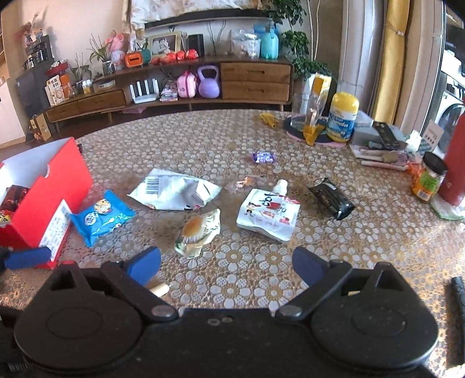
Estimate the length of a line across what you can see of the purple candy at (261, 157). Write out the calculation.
Real size ≈ 4.0 cm
Endpoints: (252, 157), (274, 157)
Size in the image = 274 - 252 = 22 px
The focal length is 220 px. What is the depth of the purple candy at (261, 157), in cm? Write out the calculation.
Depth = focal length * real size / size in the image = 220 * 4.0 / 22 = 40.0 cm
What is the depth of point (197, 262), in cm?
25.3
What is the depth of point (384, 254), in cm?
23.7
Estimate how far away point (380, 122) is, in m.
0.420
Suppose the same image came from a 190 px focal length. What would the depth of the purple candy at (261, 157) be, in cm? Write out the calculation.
Depth = focal length * real size / size in the image = 190 * 4.0 / 22 = 34.5 cm
